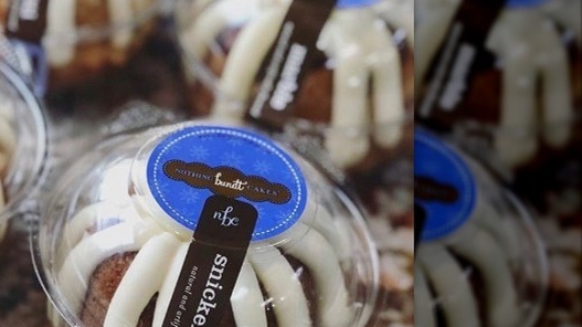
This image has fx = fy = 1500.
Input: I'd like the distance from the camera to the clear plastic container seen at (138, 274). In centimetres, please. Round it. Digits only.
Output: 51
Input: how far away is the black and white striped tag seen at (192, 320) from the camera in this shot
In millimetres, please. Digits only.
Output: 508
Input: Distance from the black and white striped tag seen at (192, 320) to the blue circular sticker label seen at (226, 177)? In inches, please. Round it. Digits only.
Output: 2
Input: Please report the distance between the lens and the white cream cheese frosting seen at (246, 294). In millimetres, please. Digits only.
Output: 511
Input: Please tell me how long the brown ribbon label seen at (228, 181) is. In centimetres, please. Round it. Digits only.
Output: 5
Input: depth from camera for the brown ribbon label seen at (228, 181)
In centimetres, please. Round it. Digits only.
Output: 53
